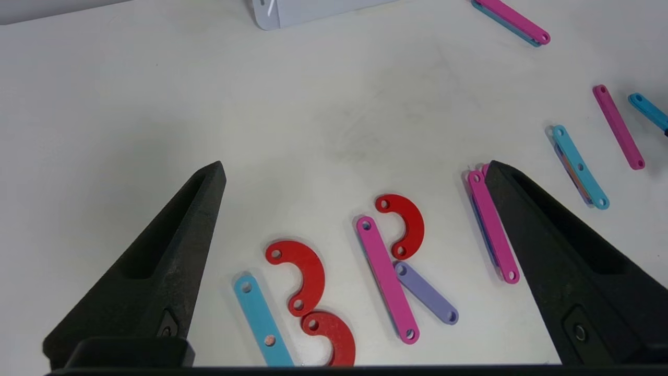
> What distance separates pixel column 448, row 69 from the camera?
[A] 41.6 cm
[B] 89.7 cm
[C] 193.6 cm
[A]
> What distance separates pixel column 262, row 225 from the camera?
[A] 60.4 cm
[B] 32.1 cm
[B]
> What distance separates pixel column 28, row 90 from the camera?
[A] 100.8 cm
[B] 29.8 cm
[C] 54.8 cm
[B]
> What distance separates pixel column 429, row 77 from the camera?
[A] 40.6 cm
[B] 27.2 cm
[A]
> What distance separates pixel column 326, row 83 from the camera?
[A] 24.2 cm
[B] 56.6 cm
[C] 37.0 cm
[C]
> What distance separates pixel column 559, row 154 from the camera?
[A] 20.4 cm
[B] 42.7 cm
[B]
